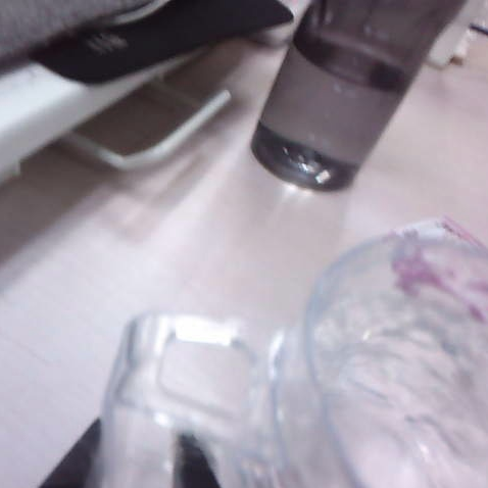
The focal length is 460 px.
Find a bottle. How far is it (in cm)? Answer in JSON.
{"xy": [339, 92], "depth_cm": 24.4}
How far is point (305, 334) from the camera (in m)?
0.198
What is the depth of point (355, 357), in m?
0.193
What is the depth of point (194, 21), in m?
0.248
